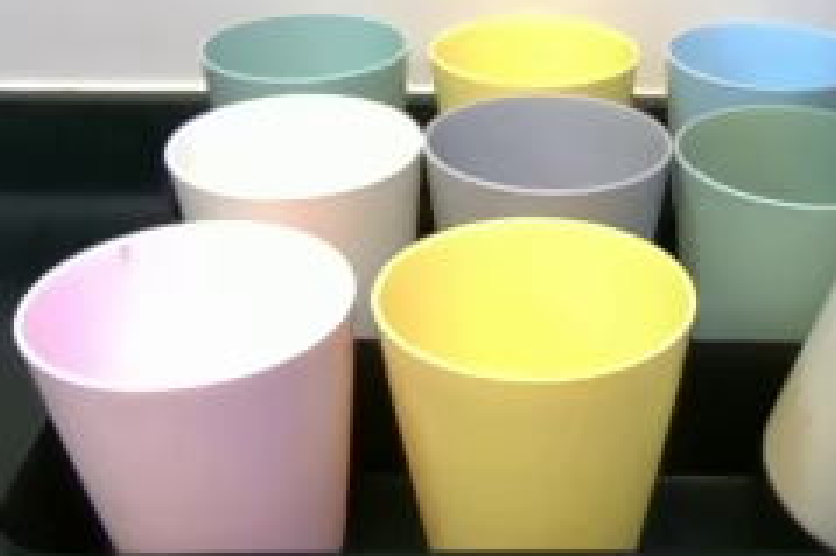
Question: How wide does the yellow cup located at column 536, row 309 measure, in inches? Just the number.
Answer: 2.5

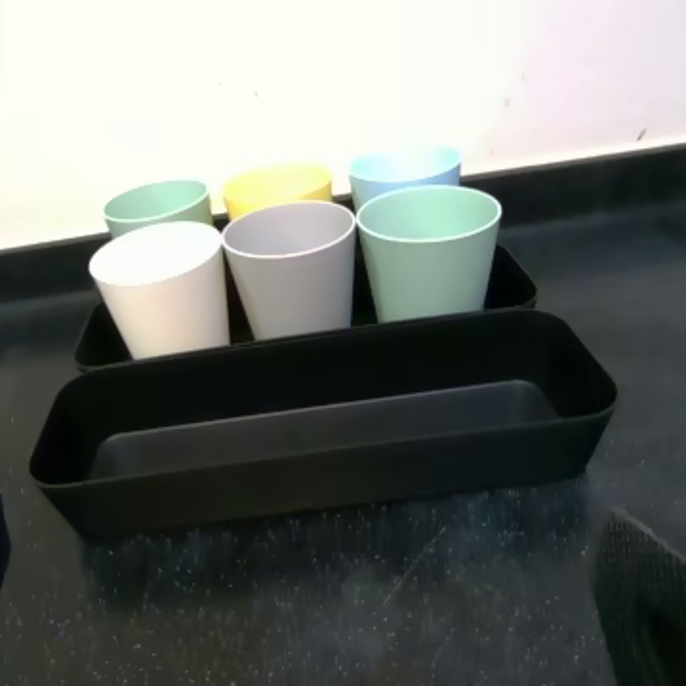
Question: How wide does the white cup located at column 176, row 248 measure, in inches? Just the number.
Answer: 2.6

